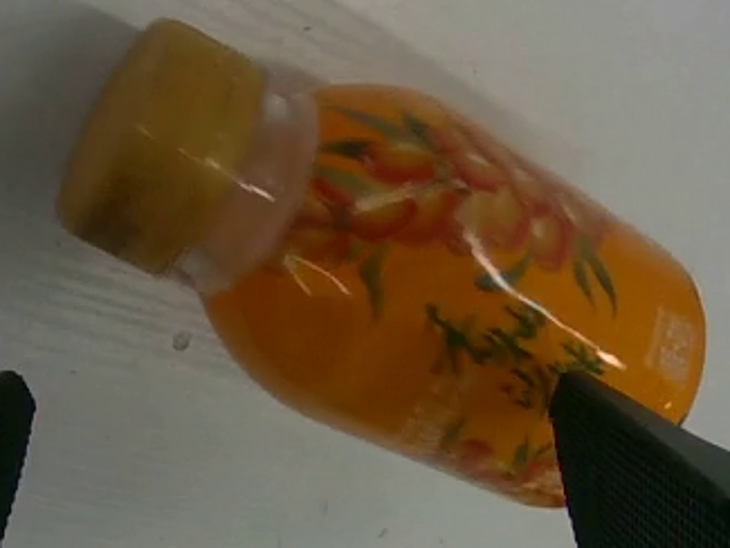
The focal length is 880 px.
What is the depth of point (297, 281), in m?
0.13
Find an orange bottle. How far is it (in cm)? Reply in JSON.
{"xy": [398, 277], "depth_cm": 13.4}
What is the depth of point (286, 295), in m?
0.14
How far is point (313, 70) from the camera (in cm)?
18.0
